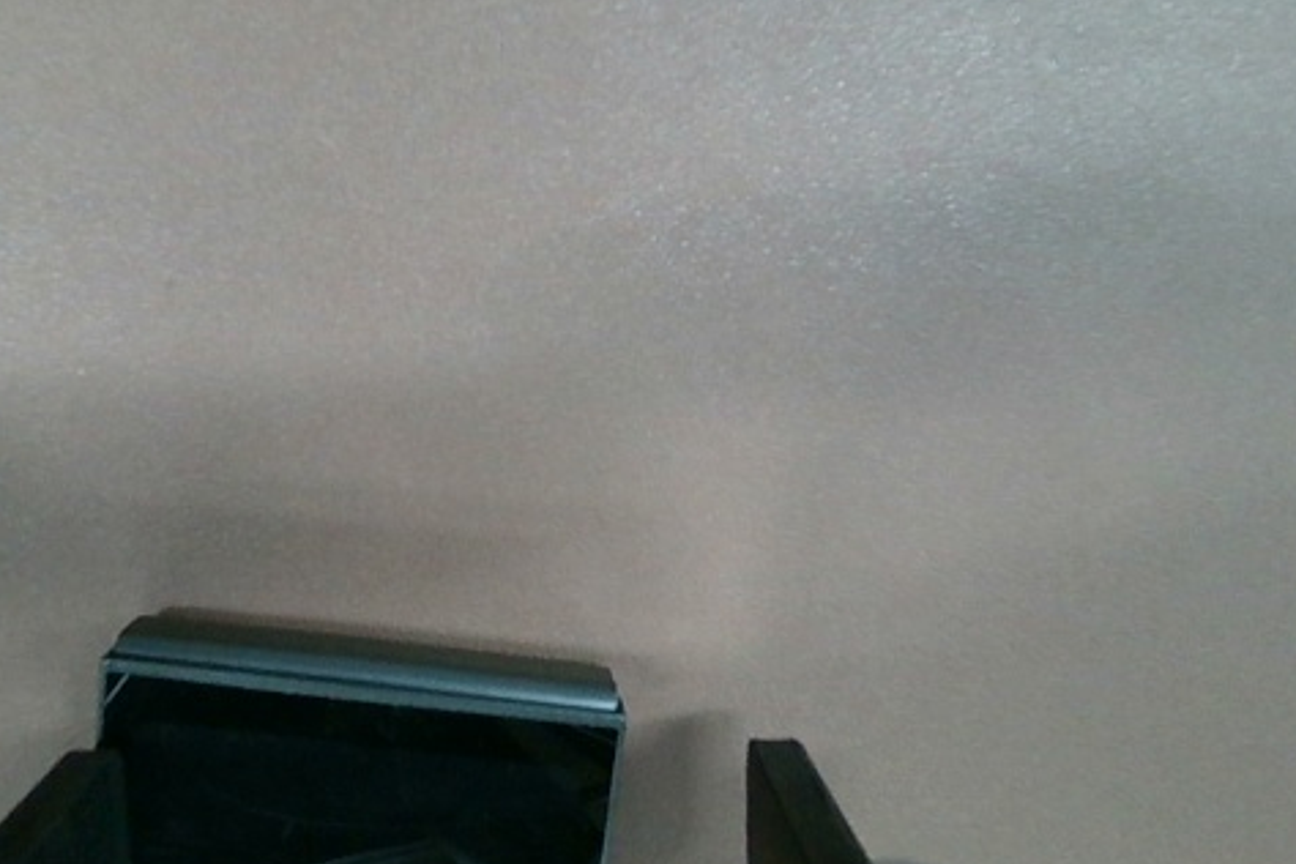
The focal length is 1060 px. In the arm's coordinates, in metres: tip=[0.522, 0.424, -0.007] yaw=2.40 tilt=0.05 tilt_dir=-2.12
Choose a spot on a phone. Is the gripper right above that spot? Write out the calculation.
Phone: pixel (359, 827)
Going straight down, the gripper lands at: (437, 764)
Gap right in the picture: about -0.009 m
Gap up in the picture: about 0.000 m
Picture right, in the arm's axes = (cos(yaw), sin(yaw)) = (cos(2.40), sin(2.40)) = (-0.737, 0.675)
Picture up, in the arm's axes = (-sin(yaw), cos(yaw)) = (-0.675, -0.737)
Move = gap right * picture right + gap up * picture up = -0.009 * (-0.737, 0.675) + 0.000 * (-0.675, -0.737) = (0.007, -0.006) m
Goal = tip + move = (0.522, 0.424) + (0.007, -0.006) = (0.529, 0.418) m
Length of the move = sqrt(0.007^2 + (-0.006)^2) = 0.009 m
Lined up (within 0.02 m)? 0.009 < 0.02, so yes
